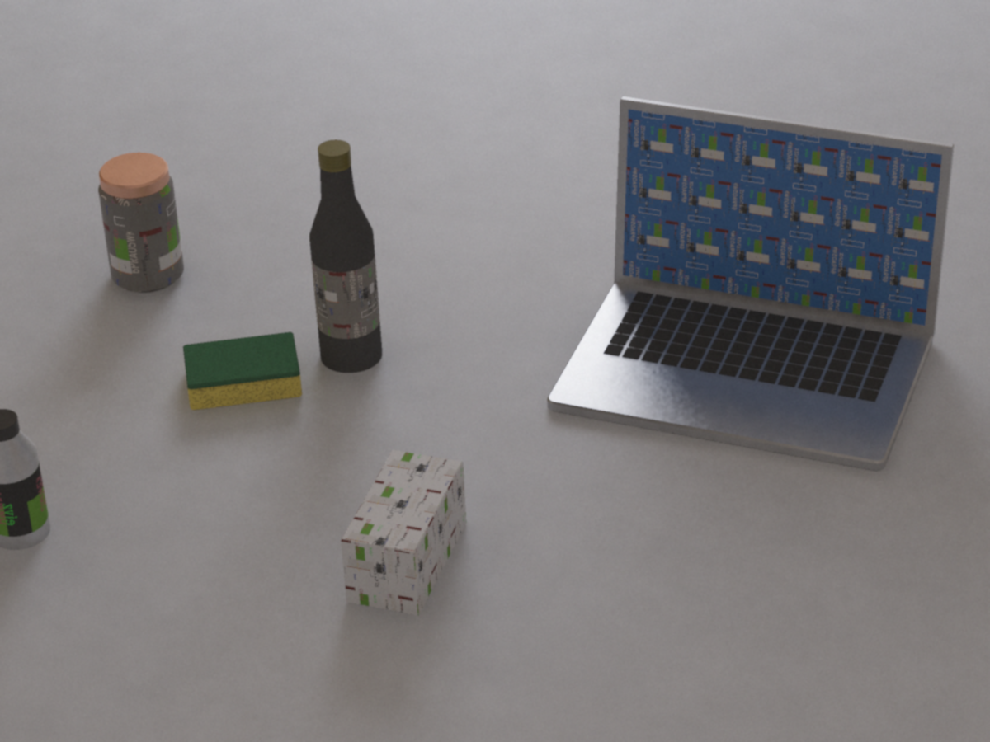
Prompt: From where this photo was taken, how far away is the jar at (140, 222)? Answer in m. Return JSON.
Response: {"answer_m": 2.47}

Prompt: Which has more distance from the camera: the laptop at (766, 284) or point (667, 2)? Return JSON.
Response: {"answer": "point (667, 2)"}

Prompt: How much larger is the depth of point (502, 54) than that of point (351, 274)? Answer in m. Return JSON.
Response: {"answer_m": 0.57}

Prompt: What's the z-distance of the bottle at (344, 269) from the camera? Answer in m. Return JSON.
Response: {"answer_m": 2.33}

Prompt: How far is the sponge at (242, 371) from where the picture was taken? Answer in m. Return JSON.
Response: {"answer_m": 2.35}

Prompt: Please give distance of the sponge at (242, 371) from the laptop at (766, 284). Answer in m. Return JSON.
Response: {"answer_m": 0.51}

